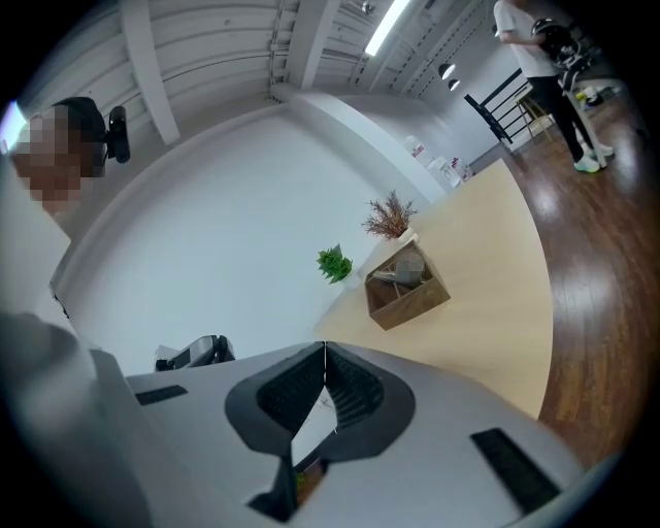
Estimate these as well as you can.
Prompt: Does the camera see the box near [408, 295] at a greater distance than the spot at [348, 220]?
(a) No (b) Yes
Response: (a)

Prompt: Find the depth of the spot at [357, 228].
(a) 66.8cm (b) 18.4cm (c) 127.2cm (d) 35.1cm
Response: (c)

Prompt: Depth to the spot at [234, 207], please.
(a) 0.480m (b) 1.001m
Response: (b)

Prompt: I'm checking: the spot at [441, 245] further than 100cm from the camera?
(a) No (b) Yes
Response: (a)

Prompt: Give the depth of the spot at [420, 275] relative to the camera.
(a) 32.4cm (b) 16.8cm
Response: (a)

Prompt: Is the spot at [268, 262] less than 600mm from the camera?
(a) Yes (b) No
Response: (b)

